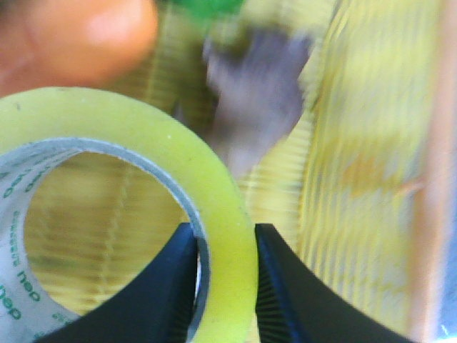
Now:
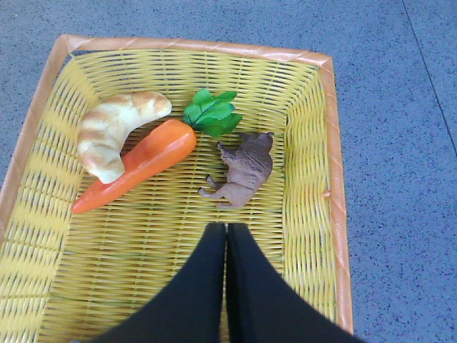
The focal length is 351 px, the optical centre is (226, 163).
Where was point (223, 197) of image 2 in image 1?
hidden
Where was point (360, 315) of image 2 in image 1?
out of view
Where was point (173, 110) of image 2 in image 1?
out of view
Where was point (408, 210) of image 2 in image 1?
out of view
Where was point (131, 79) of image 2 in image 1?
out of view
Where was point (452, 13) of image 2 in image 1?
out of view
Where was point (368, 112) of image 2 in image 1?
out of view
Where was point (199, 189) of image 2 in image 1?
hidden
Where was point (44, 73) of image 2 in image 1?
out of view
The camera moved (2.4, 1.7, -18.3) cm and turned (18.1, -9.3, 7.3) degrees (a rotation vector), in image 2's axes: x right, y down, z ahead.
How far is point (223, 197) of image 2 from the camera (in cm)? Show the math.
Match in image 1: hidden, so can't triangulate
Depth ~ 36.7 cm
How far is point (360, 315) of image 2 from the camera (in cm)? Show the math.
Match in image 1: out of view, so can't triangulate
Depth ~ 34.3 cm
